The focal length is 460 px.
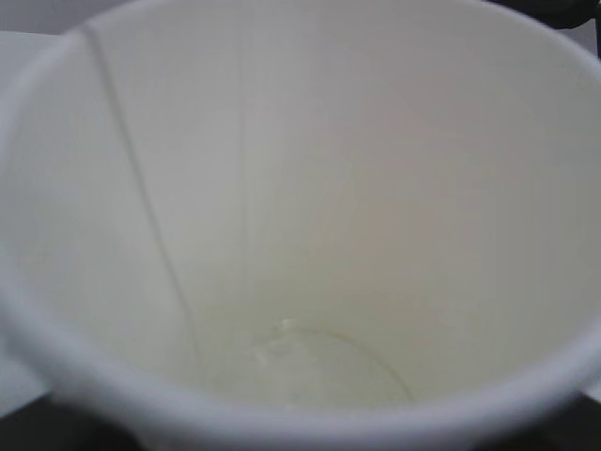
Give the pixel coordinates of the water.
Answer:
(311, 362)

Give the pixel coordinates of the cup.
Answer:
(301, 225)

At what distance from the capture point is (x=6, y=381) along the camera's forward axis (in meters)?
0.197

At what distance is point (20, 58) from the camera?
408 mm
